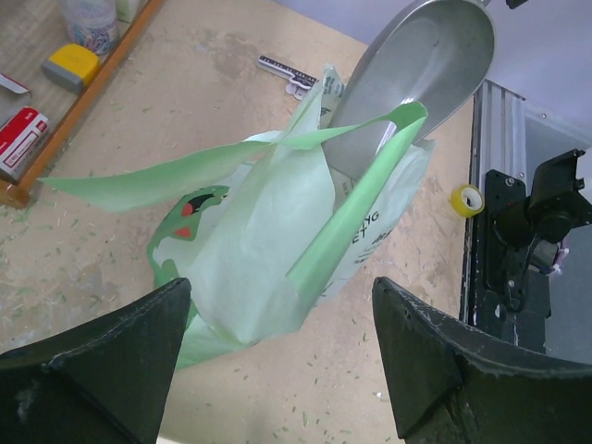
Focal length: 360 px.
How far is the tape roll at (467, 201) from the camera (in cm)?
51.7
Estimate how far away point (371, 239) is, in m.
0.234
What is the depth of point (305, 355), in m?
0.400
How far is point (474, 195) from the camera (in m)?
0.539
